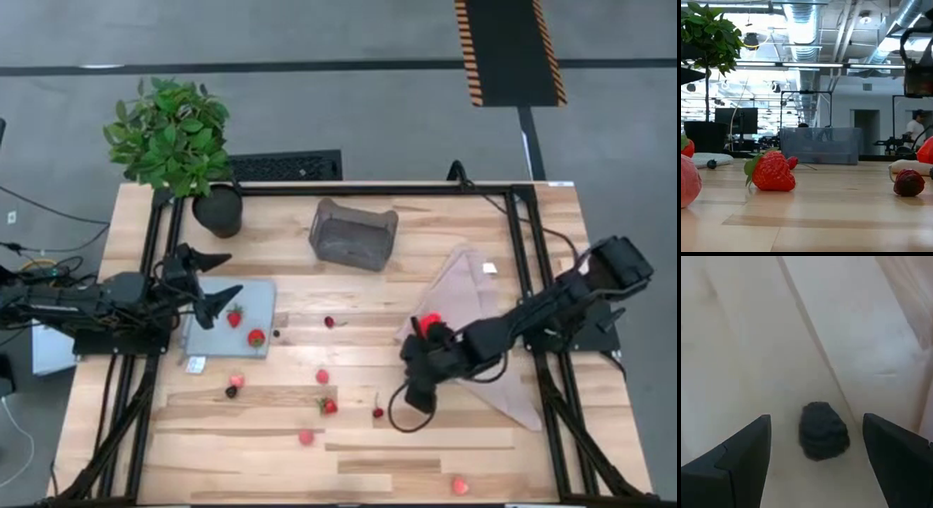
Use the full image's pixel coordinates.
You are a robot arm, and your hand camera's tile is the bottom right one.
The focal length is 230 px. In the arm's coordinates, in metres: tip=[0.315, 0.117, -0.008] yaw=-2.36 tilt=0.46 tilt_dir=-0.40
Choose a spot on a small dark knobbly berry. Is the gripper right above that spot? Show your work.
Small dark knobbly berry: at (823, 432)
Spot straight below the gripper: (818, 420)
Offset right in the image ≈ 0.003 m
Offset up in the image ≈ -0.006 m
Image right, in the arm's axes = (cos(yaw), sin(yaw)) = (cos(-2.36), sin(-2.36)) = (-0.710, -0.704)
Image up, in the arm's axes = (-sin(yaw), cos(yaw)) = (0.704, -0.710)
Move = offset right × image right + offset up × image up = 0.003 × (-0.710, -0.704) + (-0.006) × (0.704, -0.710) = (-0.006, 0.002) m
New position = tip + move = (0.315, 0.117) + (-0.006, 0.002) = (0.309, 0.119) m
Length of the move = √((-0.006)² + 0.002²) = 0.006 m
Lined up (within 0.02 m)? 0.006 < 0.02, so yes
